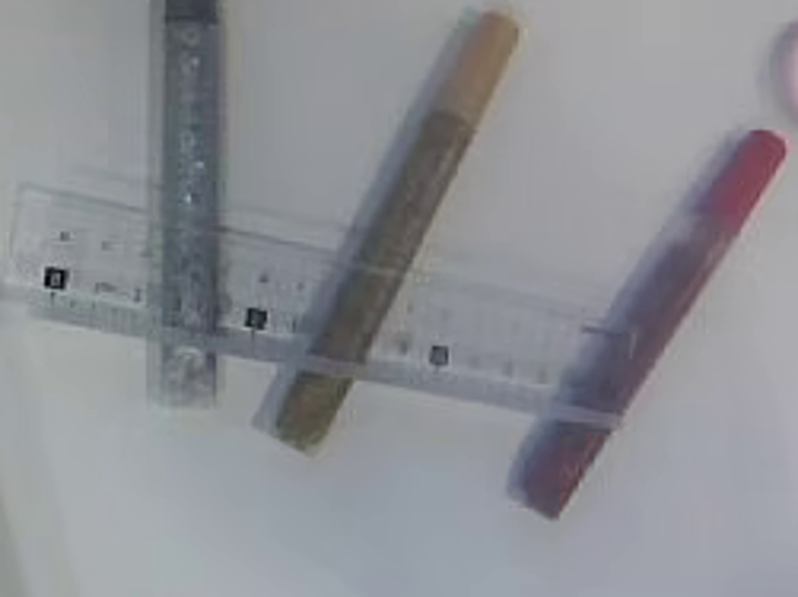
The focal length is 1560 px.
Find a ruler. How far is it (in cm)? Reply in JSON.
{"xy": [459, 338], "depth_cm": 42.0}
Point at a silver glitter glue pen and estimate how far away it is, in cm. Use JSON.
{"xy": [192, 115], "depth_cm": 39.6}
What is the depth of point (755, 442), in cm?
45.7
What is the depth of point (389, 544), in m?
0.418
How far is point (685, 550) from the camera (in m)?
0.447
